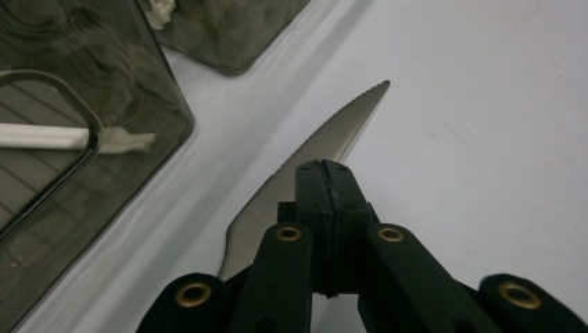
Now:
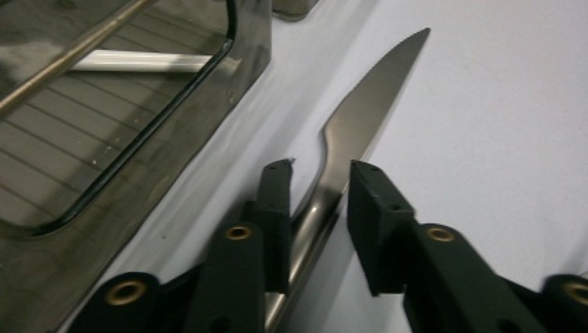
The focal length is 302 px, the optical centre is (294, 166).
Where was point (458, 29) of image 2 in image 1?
[432, 81]
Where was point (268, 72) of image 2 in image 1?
[189, 144]
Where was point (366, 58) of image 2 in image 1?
[308, 124]
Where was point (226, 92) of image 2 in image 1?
[117, 184]
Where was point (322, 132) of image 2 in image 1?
[232, 226]
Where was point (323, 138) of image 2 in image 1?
[232, 235]
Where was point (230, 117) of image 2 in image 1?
[135, 203]
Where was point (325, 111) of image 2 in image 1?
[242, 197]
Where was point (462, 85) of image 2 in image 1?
[422, 161]
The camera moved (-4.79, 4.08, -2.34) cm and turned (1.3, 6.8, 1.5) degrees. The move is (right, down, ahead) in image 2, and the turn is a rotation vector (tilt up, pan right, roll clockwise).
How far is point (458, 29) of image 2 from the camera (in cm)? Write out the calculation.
In image 1: (432, 81)
Lens distortion: small
With the camera's turn undone = (432, 81) rotated by (-1.3, -6.8, -1.5) degrees = (388, 89)
Parallax in x = 388 - 458 = -70 px
Pixels from centre = 388 - 294 = 94 px
Depth = (focal length × move right - pixels from centre × move ahead) / parallax = (302 × (-4.79) - 94 × (-2.34)) / (-70) = (-1446.58 - (-219.96)) / (-70) = -1226.62 / (-70) = 17.5 cm
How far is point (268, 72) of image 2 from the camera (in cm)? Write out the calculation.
In image 1: (189, 144)
Lens distortion: small
With the camera's turn undone = (189, 144) rotated by (-1.3, -6.8, -1.5) degrees = (147, 153)
Parallax in x = 147 - 268 = -121 px
Pixels from centre = 147 - 294 = -147 px
Depth = (focal length × move right - pixels from centre × move ahead) / parallax = (302 × (-4.79) - (-147) × (-2.34)) / (-121) = (-1446.58 - 343.98) / (-121) = -1790.56 / (-121) = 14.8 cm
